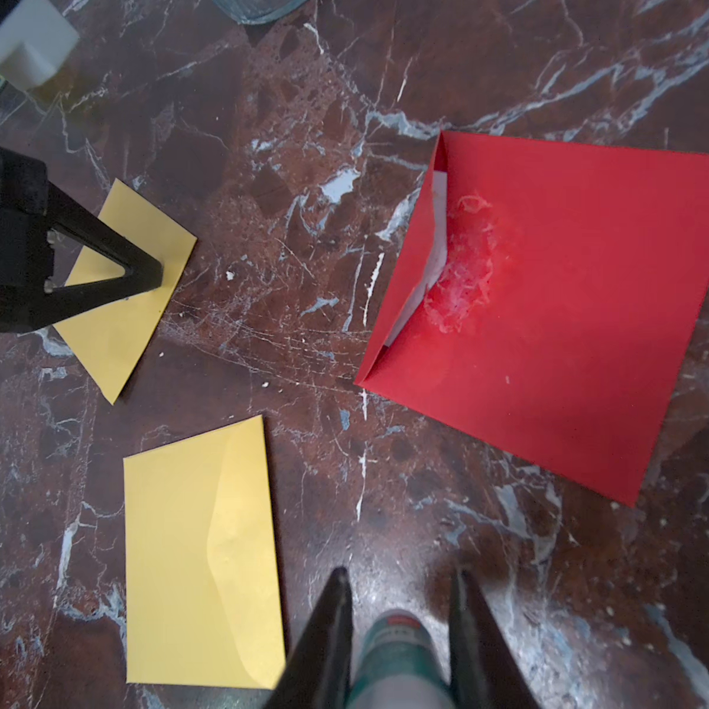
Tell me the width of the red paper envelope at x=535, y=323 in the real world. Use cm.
10.9 cm, roughly.
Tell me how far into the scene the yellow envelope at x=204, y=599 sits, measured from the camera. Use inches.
Its depth is about 7.6 in.
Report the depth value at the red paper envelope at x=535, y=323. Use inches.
It's about 5.7 in away.
